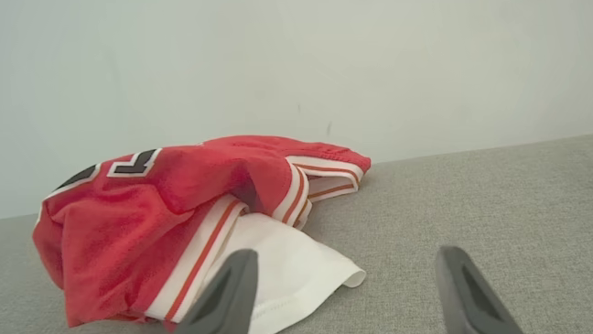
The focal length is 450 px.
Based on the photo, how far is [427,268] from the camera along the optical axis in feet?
0.865

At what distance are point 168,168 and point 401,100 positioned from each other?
16.03 inches

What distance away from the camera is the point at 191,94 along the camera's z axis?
66.0cm

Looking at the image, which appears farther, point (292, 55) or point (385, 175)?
point (292, 55)

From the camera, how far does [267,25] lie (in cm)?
60.5

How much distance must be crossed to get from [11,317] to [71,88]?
432 mm

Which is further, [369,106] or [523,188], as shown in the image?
[369,106]

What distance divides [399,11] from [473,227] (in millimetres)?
353

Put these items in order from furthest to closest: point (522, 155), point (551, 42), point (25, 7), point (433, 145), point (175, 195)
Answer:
point (25, 7) > point (433, 145) > point (551, 42) > point (522, 155) > point (175, 195)

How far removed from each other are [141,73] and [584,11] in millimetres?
567

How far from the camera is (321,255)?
0.889 feet

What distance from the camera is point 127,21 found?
25.41 inches

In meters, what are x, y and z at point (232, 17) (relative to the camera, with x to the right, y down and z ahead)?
(-0.075, -0.183, 0.612)

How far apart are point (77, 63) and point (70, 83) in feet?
0.105

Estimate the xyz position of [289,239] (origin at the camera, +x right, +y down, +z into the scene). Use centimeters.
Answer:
(-0.4, 4.5, 28.3)

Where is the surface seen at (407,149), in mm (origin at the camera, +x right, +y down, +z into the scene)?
(155, -26, 616)

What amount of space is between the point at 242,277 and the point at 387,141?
1.778 feet

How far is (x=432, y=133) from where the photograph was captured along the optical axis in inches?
23.68

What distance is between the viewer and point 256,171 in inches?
11.09

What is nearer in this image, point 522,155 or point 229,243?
point 229,243

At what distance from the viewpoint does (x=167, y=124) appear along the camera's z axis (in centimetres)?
68.3

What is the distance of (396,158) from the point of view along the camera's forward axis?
625mm

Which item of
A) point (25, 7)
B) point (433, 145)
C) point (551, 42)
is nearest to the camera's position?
point (551, 42)
